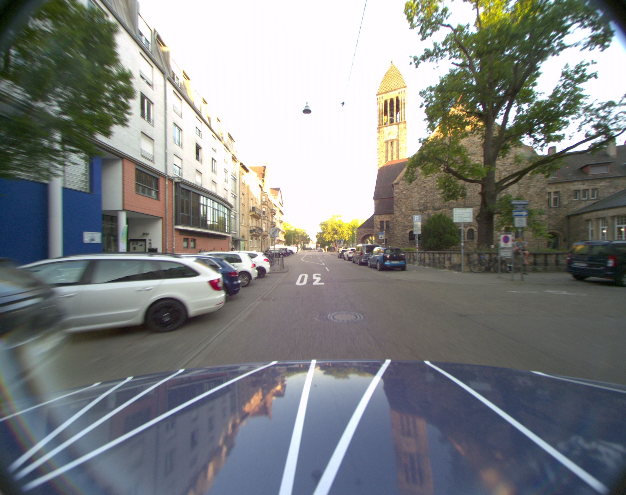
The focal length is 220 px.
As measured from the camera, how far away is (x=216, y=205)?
2492 centimetres

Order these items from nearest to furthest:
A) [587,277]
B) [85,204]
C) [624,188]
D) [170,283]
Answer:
[170,283], [587,277], [85,204], [624,188]

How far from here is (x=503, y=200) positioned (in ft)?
46.1

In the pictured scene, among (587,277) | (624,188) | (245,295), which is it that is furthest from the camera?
(624,188)

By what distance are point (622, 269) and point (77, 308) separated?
16.2 m

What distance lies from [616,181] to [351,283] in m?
35.5

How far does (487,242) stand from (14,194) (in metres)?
26.5

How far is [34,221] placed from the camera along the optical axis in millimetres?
10152

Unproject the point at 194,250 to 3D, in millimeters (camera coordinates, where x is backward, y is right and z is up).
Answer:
(-22048, -12062, -19)

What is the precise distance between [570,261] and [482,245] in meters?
6.42

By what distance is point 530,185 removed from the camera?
2532 centimetres

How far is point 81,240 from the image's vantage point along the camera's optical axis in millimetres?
11911

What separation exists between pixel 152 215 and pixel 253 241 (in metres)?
26.6

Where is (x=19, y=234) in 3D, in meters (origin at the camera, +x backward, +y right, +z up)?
(-9.73, -13.04, 0.68)

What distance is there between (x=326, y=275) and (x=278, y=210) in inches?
2588

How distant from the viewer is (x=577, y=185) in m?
25.4

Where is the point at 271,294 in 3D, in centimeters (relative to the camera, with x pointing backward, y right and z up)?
(-860, -169, -173)

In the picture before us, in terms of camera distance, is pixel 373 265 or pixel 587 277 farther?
pixel 373 265

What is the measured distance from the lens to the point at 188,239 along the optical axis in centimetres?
2130

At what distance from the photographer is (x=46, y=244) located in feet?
34.6

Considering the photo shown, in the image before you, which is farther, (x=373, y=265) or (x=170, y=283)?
(x=373, y=265)

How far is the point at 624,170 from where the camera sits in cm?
2425

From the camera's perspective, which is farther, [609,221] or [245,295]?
[609,221]
